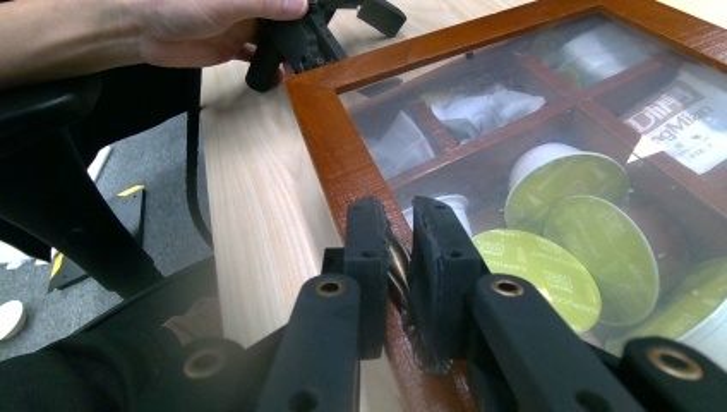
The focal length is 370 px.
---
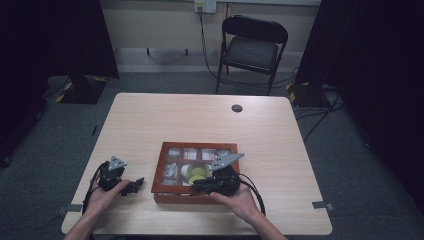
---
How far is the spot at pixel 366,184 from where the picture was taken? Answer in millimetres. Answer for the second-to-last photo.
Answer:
167
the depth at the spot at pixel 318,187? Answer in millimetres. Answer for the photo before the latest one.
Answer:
266
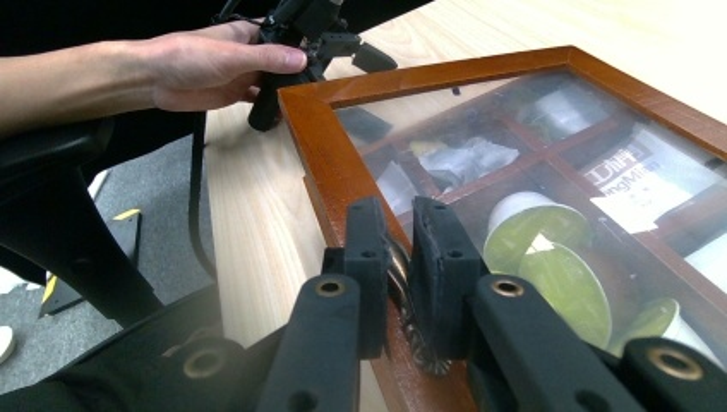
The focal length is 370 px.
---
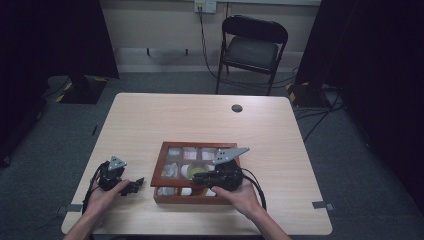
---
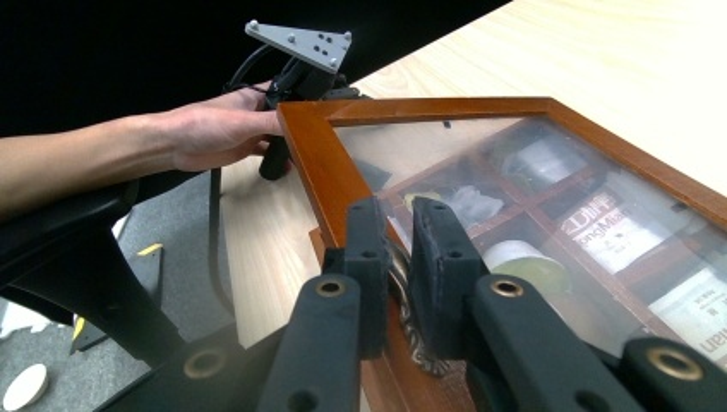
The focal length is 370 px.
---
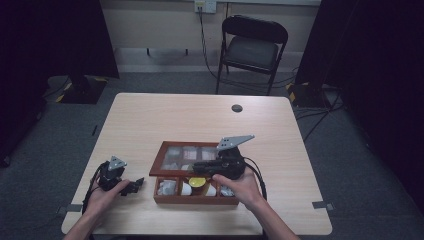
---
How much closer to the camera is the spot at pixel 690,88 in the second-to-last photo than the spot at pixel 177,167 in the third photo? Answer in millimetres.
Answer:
1320
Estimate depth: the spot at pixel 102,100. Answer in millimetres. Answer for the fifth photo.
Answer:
783
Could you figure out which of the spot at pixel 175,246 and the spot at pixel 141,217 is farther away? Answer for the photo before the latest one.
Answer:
spot at pixel 141,217
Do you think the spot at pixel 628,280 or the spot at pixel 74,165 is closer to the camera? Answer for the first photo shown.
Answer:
spot at pixel 628,280
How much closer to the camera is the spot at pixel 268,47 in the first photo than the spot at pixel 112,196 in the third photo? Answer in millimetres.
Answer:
1307
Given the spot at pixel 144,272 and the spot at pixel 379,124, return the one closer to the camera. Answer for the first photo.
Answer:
spot at pixel 379,124
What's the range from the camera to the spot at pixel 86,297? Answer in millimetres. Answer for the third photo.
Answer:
434
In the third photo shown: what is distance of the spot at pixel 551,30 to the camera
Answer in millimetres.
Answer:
366
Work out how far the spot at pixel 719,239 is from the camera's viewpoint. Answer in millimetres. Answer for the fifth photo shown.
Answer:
191
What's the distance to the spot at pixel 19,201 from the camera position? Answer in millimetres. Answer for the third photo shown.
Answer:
322
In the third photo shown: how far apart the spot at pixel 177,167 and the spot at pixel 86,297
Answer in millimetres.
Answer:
1318
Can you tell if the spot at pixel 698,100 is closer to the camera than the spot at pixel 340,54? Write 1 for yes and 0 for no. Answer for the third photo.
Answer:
1
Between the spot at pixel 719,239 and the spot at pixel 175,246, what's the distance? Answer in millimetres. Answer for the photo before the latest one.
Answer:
1647
